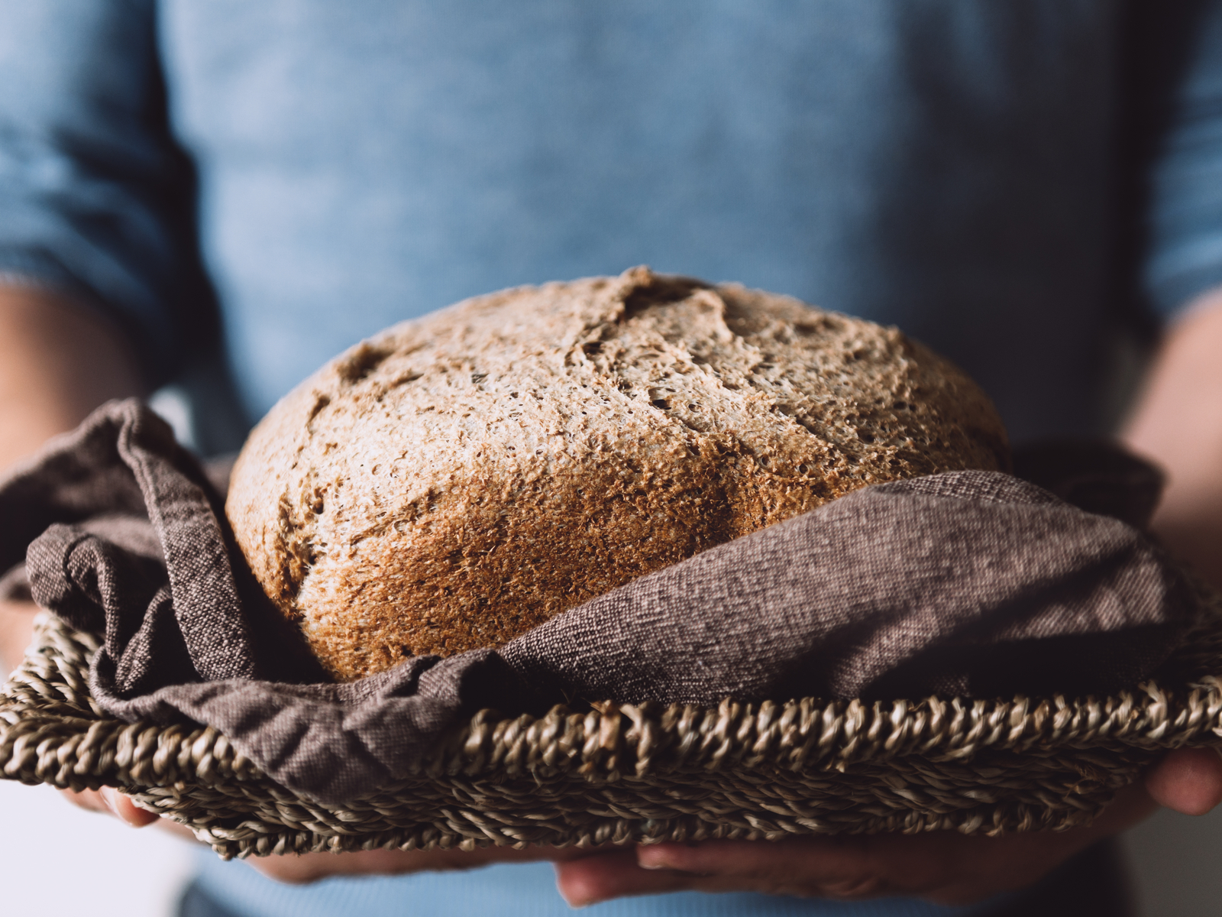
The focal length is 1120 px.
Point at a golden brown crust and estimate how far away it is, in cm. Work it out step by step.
Location: (574, 452)
Edge pixels: (238, 531), (959, 372)
Size in the image = sqrt((959 - 238)**2 + (531 - 372)**2) = 738 px
Actual size ~ 20.0 cm
Depth = focal length * actual size / size in the image = 1120 * 20.0 / 738 = 30.4 cm
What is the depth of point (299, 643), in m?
0.309
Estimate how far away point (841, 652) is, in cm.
27.0
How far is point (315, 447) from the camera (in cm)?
31.2
